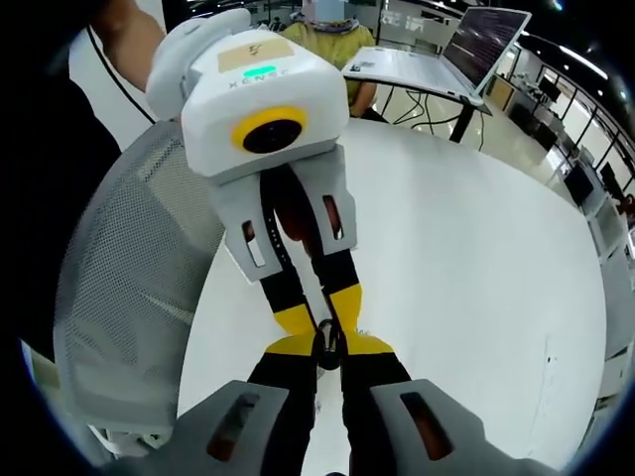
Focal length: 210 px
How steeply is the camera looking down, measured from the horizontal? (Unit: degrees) 61
